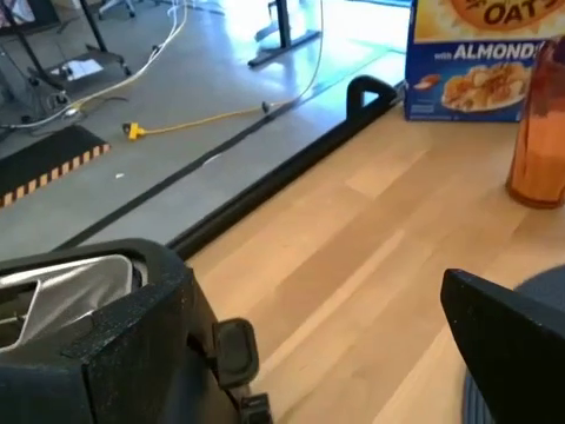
Aligning the TCP with the translucent orange cup at (563, 130) requires a shift to the right.
In the tool frame, the up-or-down offset from the tool line to the translucent orange cup at (563, 130) is 0.4 inches up.
Looking down the gripper's axis, the fingertips are behind the translucent orange cup at (563, 130) by 10.0 inches.
